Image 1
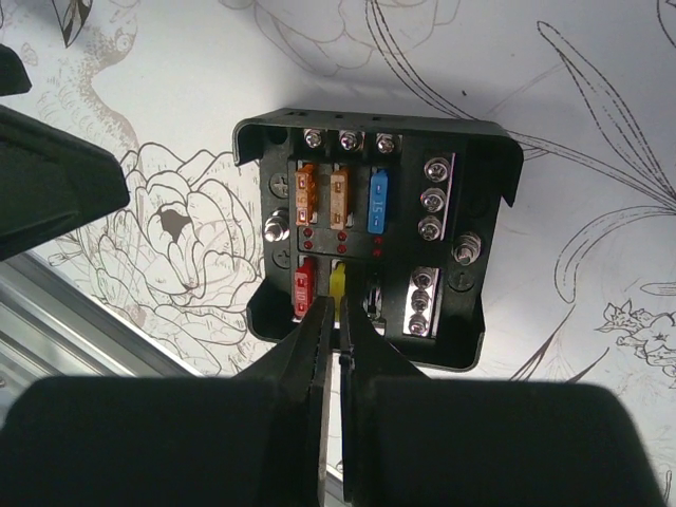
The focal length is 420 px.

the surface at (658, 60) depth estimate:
127 mm
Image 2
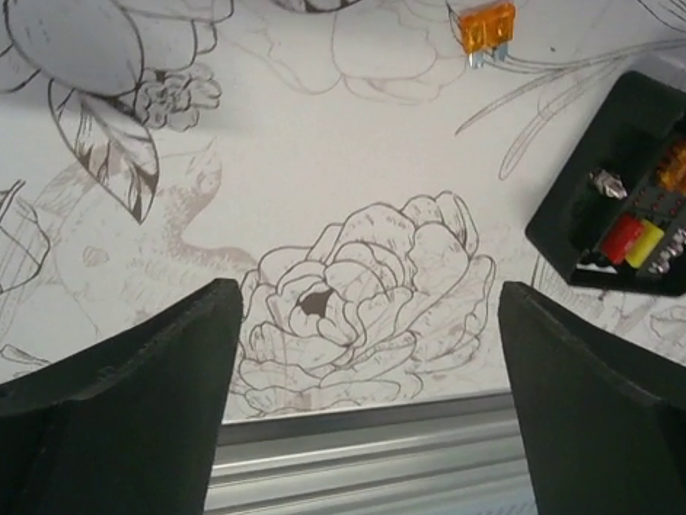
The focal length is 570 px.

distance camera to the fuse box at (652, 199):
229 mm
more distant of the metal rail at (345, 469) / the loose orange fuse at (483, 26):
The metal rail
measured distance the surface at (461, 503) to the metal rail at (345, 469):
121 mm
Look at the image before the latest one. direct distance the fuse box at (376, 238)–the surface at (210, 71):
90 mm
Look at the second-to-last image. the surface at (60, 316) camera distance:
234 mm
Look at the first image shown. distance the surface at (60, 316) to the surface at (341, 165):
198 mm
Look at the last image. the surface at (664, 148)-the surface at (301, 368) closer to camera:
The surface at (664, 148)
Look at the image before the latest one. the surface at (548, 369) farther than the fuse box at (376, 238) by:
40 mm
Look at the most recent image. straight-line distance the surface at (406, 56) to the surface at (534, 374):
114 mm
